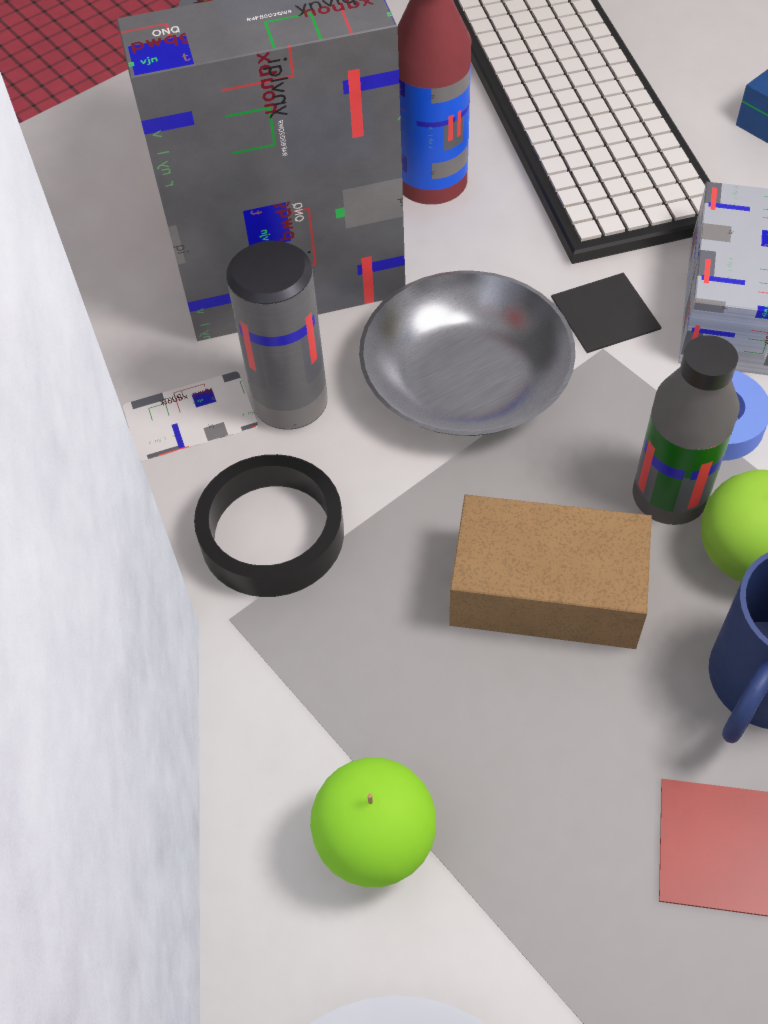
In terms of depth, which comes first from the camera: the tile at pixel (605, 312) or the box at pixel (274, 142)?
=> The box.
what is distance of pixel (605, 286) to the camera
=> Approx. 88.0cm.
For this image, determine the depth of pixel (729, 301).
=> Approx. 78.5cm.
What's the distance from my viewpoint to pixel (343, 826)?
=> Approx. 60.4cm.
How much more remote from the camera is pixel (384, 209) than pixel (298, 1005)?
=> Approx. 19.6cm.
Straight-line distance, pixel (379, 1010) to the tile at pixel (605, 312)?
=> Approx. 50.9cm.
Does pixel (379, 1010) lie beyond 20cm of the camera? Return a boolean.
=> True
What is the Euclidean distance between pixel (666, 357) and pixel (384, 209)?
=> Approx. 22.7cm.
